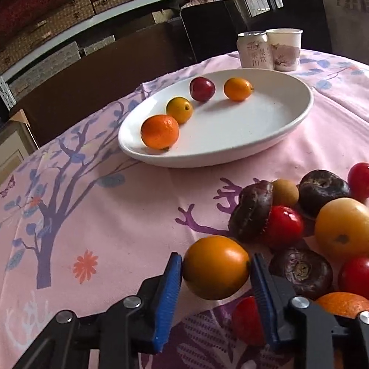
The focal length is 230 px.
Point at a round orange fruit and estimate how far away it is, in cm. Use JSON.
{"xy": [216, 267], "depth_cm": 11.1}
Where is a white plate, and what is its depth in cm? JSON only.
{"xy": [271, 121], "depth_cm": 26.0}
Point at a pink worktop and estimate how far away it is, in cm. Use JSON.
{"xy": [99, 218], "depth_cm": 21.9}
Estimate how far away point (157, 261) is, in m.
0.172
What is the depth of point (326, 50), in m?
1.124
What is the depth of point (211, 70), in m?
0.463
